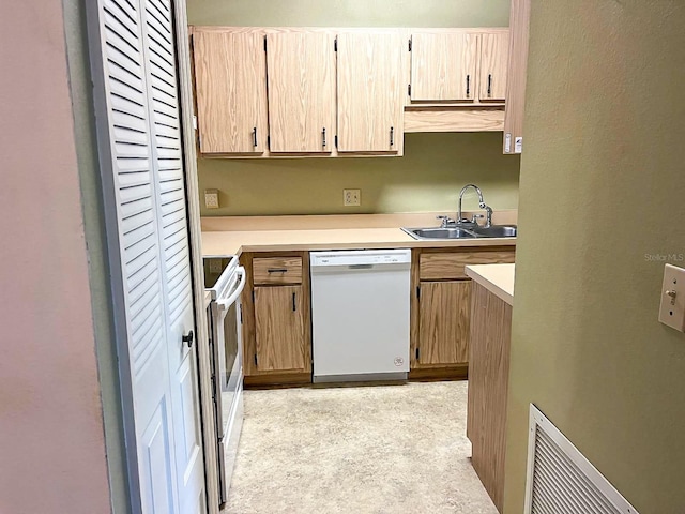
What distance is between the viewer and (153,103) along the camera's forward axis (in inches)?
44.1

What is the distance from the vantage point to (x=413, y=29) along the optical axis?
9.78 ft

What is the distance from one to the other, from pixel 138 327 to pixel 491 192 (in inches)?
120

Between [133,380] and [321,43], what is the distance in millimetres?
2556

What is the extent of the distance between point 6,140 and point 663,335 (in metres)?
1.10

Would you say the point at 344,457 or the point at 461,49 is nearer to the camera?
the point at 344,457

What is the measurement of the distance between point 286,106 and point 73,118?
94.5 inches

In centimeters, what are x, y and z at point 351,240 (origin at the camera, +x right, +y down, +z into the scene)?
(5, -10, 296)

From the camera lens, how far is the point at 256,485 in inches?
84.4

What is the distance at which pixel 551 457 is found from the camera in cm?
132

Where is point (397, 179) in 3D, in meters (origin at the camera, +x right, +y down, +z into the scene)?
(0.38, -0.54, 3.48)

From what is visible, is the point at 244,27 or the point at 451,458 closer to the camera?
the point at 451,458

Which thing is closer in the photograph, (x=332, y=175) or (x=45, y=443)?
(x=45, y=443)

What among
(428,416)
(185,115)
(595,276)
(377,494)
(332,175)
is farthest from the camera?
(332,175)

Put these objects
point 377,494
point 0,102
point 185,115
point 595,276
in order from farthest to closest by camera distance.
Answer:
1. point 377,494
2. point 185,115
3. point 595,276
4. point 0,102

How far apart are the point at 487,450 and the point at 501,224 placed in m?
1.85

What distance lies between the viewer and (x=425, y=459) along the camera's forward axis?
7.56ft

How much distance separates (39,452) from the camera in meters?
0.77

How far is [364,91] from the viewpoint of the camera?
3.01 m

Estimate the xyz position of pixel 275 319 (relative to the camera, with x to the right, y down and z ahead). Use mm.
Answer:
(-392, 367, 2945)

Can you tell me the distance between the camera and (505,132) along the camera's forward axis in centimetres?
282

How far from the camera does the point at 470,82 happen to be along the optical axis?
306cm

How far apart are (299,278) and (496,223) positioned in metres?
1.49
